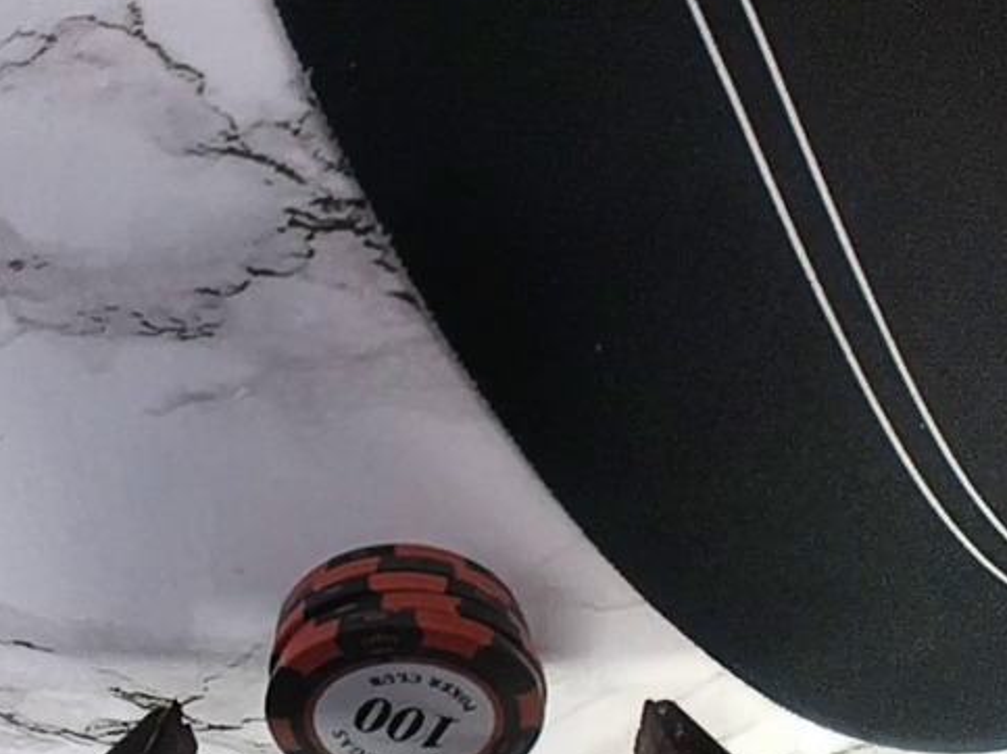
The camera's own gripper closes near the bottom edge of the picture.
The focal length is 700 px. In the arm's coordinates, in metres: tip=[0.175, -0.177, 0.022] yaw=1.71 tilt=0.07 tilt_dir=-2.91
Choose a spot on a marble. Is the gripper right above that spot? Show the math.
Marble: pixel (86, 357)
Where the gripper would land: (414, 746)
Gap right in the picture ≈ -0.044 m
Gap up in the picture ≈ 0.056 m
Picture right, in the arm's axes = (cos(yaw), sin(yaw)) = (cos(1.71), sin(1.71)) = (-0.139, 0.990)
Picture up, in the arm's axes = (-sin(yaw), cos(yaw)) = (-0.990, -0.139)
Move = gap right × picture right + gap up × picture up = -0.044 × (-0.139, 0.990) + 0.056 × (-0.990, -0.139) = (-0.049, -0.051) m
Goal = tip + move = (0.175, -0.177) + (-0.049, -0.051) = (0.126, -0.228) m
Distance to move = √((-0.049)² + (-0.051)²) = 0.071 m
Lined up (within 0.02 m)? 0.071 ≥ 0.02, so no
